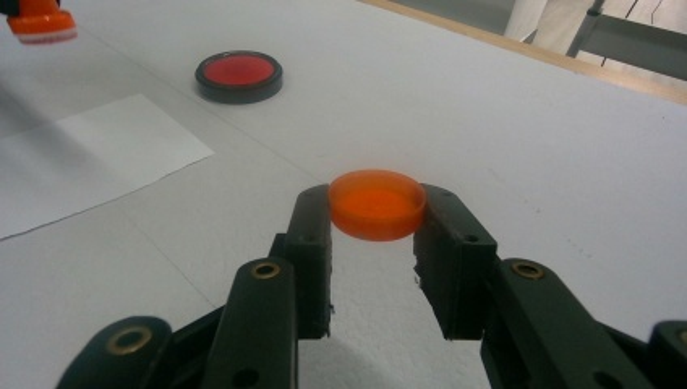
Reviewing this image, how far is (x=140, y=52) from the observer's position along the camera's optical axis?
32.1 centimetres

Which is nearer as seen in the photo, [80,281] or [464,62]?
[80,281]

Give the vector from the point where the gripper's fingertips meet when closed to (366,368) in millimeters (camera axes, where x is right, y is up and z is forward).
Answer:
(1, -63, 27)

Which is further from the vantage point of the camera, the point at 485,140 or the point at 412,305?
the point at 485,140

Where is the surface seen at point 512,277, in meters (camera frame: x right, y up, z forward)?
(0.033, -0.016, 0.067)

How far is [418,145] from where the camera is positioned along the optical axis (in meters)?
0.247

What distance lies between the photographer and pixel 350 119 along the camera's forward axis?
265 mm

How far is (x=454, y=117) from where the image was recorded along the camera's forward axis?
0.907 feet

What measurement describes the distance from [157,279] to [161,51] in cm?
25.3

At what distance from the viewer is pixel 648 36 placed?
48.59 inches

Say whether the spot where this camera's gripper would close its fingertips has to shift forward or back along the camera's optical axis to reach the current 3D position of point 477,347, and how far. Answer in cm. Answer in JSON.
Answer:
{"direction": "forward", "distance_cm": 3.5}

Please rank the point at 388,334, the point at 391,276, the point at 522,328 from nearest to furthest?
the point at 522,328 → the point at 388,334 → the point at 391,276

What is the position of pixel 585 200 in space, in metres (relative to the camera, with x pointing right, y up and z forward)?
(0.151, -0.004, 0.217)

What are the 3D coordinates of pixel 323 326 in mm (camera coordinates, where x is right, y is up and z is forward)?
(-4, -29, 76)

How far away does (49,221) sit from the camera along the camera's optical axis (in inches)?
7.10

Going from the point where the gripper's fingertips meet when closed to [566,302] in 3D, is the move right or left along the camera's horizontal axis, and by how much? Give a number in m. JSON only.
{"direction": "right", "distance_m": 0.030}

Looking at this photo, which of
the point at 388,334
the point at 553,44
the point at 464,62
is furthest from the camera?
the point at 553,44

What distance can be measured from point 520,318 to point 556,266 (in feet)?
0.480

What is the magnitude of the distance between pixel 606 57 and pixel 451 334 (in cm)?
167.9

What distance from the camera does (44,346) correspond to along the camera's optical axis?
13.8cm

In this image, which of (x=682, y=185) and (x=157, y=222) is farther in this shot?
(x=682, y=185)

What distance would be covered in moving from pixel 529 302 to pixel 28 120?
0.312 meters

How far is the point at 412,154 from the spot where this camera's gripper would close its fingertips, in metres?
0.136

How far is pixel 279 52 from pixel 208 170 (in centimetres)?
17.5

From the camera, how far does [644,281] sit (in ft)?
0.580

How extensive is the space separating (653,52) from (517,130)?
4.774ft

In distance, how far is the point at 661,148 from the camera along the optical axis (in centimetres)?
26.3
